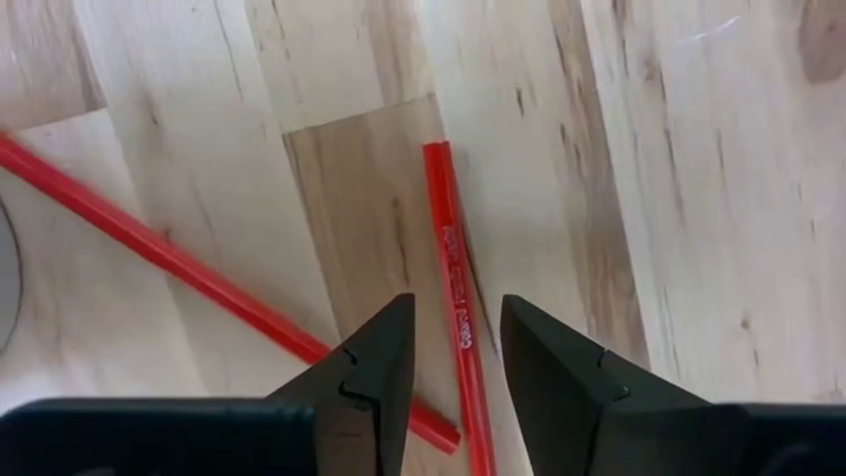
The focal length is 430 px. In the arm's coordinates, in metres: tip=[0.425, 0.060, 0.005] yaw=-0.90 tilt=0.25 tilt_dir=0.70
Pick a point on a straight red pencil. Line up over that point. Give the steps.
Straight red pencil: at (444, 204)
Going straight down, the gripper lands at: (462, 304)
Error right in the picture ~ -0.005 m
Error up in the picture ~ 0.028 m
Picture right, in the arm's axes = (cos(yaw), sin(yaw)) = (cos(-0.90), sin(-0.90)) = (0.622, -0.783)
Picture up, in the arm's axes = (-sin(yaw), cos(yaw)) = (0.783, 0.622)
Move = error right * picture right + error up * picture up = -0.005 * (0.622, -0.783) + 0.028 * (0.783, 0.622) = (0.019, 0.021) m
Target = tip + move = (0.425, 0.060) + (0.019, 0.021) = (0.444, 0.081) m
Length of the move = sqrt(0.019**2 + 0.021**2) = 0.028 m
Lined up before moving (within 0.02 m)? 0.028 >= 0.02, so no
